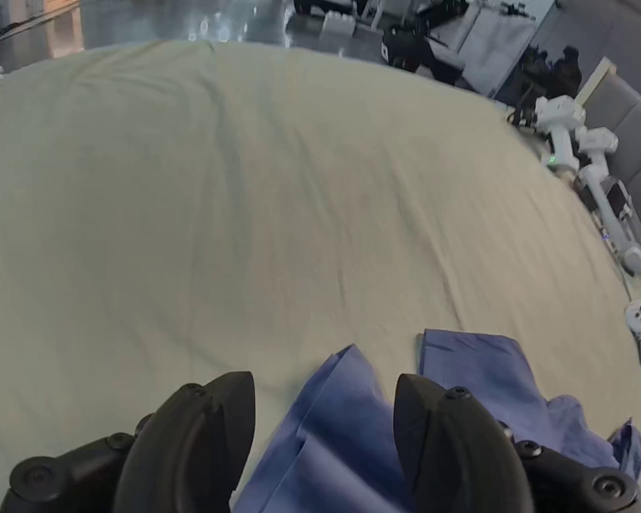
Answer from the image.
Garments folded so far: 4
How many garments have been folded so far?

4 garments

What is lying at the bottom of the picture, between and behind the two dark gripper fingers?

A piece of blue fabric

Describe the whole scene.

A wide surface covered in a slightly wrinkled, pale beige sheet fills most of the view, with a blue cloth near the bottom and two black gripper fingers in front of it. White robotic arm parts are visible at the right edge. Beyond the far edge of the sheet there is a shiny grey floor with some dark and white equipment.

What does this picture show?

A black two-fingered gripper is held over a blue cloth on a large surface covered with a pale beige sheet.

Which of the point near (332, 470) and the point at (120, 281) is the camera farther from?

The point at (120, 281)

Work out how far the point near (332, 470) is from the point at (78, 288).

~0.207 metres

How far back from the lens is the point at (419, 31)?

~1.703 metres

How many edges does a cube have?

12 edges

